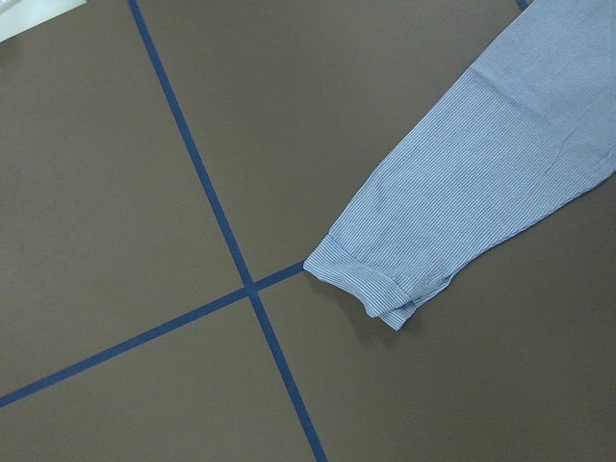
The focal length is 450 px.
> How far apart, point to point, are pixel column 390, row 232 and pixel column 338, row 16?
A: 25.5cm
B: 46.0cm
A
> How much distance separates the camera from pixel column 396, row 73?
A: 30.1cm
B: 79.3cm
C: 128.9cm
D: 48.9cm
D
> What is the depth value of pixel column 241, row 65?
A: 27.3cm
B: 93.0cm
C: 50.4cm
C
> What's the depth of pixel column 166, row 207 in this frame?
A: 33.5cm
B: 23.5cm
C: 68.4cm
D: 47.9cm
D
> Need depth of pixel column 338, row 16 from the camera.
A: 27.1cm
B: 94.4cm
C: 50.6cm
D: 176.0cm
C
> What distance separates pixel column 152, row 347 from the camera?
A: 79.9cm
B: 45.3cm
B
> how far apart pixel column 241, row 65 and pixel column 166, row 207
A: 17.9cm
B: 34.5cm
A
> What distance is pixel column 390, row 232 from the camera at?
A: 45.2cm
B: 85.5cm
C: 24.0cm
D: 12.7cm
A
